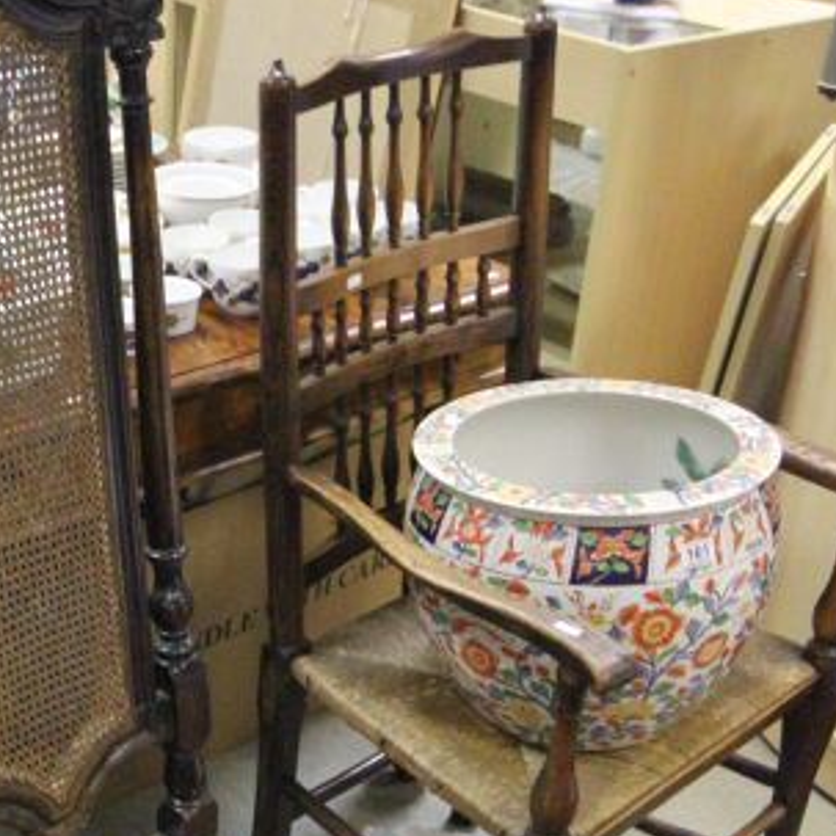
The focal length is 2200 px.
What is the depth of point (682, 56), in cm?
238.1
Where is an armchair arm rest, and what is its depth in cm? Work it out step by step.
Pixel: (470, 591)
Opposite edges: (291, 478), (627, 677)
Span in pixels = √((627 - 291)² + (677 - 478)²) = 391 px
True span ≈ 31.7 cm
Depth = focal length · true span / span in pixels = 2200 · 31.7 / 391 = 178.4 cm
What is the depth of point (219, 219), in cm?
236.9
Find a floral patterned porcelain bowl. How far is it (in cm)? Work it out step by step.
Pixel: (597, 539)
Opposite edges: (412, 489), (768, 583)
Span in pixels = √((768 - 412)² + (583 - 489)²) = 368 px
True span ≈ 32.2 cm
Depth = focal length · true span / span in pixels = 2200 · 32.2 / 368 = 192.5 cm
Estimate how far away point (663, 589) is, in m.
1.86
